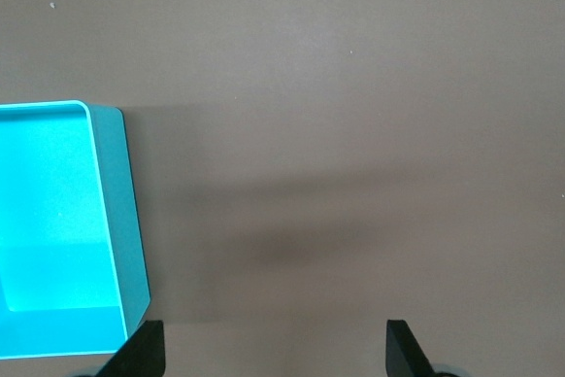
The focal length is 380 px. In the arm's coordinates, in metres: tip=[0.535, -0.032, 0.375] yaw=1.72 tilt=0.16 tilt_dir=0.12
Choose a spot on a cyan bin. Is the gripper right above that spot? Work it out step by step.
Cyan bin: pixel (122, 199)
Going straight down, the gripper lands at: (293, 162)
Gap right in the image ≈ -0.227 m
Gap up in the image ≈ -0.037 m
Image right, in the arm's axes = (cos(yaw), sin(yaw)) = (cos(1.72), sin(1.72)) = (-0.149, 0.989)
Image up, in the arm's axes = (-sin(yaw), cos(yaw)) = (-0.989, -0.149)
Move = gap right · image right + gap up · image up = -0.227 · (-0.149, 0.989) + (-0.037) · (-0.989, -0.149) = (0.070, -0.219) m
Goal = tip + move = (0.535, -0.032) + (0.070, -0.219) = (0.605, -0.251) m
Distance to move = √(0.070² + (-0.219)²) = 0.230 m
Lined up (within 0.02 m)? 0.230 ≥ 0.02, so no
